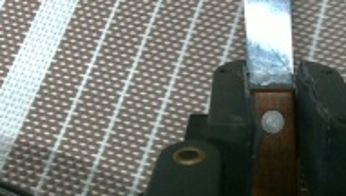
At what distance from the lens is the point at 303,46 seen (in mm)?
119

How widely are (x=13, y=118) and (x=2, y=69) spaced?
0.64 inches

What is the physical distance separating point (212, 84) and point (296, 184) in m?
0.029

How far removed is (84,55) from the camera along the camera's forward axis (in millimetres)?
128

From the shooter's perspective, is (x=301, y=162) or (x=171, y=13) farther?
(x=171, y=13)

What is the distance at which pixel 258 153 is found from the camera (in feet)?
0.289

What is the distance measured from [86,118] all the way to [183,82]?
0.100 feet

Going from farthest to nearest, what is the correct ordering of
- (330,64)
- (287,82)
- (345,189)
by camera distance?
(330,64) → (287,82) → (345,189)

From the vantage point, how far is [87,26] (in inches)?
5.11

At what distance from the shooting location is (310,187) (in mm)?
80

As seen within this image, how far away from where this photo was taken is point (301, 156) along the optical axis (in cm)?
8.6

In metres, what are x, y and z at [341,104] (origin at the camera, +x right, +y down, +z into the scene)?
(0.033, 0.001, 0.074)

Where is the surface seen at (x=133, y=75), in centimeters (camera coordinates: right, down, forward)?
(-1.2, -0.7, 12.4)

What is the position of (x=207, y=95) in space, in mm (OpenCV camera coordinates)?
(11, -1, 119)

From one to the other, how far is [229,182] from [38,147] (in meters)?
0.069

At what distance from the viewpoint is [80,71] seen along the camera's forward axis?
126mm

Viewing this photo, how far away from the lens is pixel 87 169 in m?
0.119

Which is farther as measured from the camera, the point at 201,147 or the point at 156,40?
the point at 156,40

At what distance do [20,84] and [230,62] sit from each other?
65 millimetres

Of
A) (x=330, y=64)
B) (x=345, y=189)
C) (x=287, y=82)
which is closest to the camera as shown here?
(x=345, y=189)

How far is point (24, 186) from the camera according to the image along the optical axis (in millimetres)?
121

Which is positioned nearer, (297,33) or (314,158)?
(314,158)

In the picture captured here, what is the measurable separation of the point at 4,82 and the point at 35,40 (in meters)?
0.015
